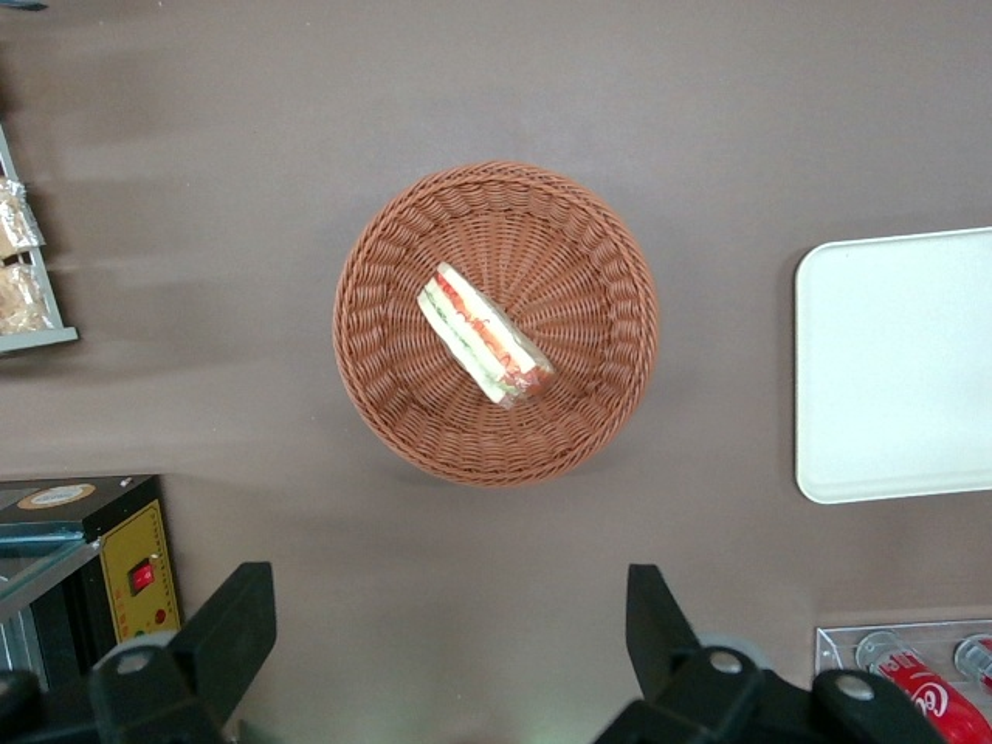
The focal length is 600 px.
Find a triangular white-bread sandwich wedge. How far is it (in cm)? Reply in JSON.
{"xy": [504, 363], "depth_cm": 48.1}
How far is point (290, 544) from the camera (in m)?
0.64
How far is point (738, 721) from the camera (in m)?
0.09
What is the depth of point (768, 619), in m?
0.65
